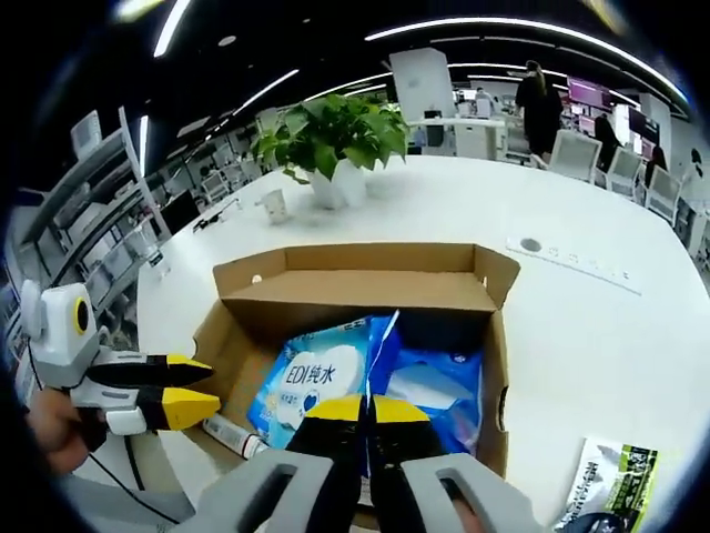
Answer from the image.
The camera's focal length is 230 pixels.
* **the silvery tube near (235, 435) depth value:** 17.1cm
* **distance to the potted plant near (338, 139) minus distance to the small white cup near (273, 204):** -15.5cm
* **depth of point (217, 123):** 394.2cm
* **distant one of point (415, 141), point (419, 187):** Point (415, 141)
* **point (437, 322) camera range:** 17.5cm
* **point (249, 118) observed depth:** 435.3cm
